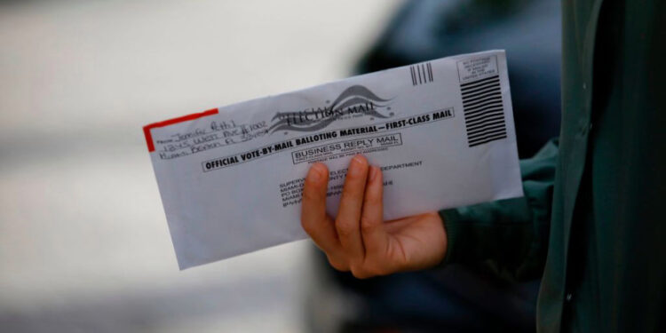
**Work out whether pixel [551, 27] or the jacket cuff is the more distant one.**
Pixel [551, 27]

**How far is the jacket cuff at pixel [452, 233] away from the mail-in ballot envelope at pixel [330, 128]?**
5.4 inches

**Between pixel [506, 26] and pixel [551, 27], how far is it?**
1.7 inches

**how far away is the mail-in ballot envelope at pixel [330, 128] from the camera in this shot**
28.0 inches

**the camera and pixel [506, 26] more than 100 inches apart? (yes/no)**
No

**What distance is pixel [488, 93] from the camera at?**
28.1 inches

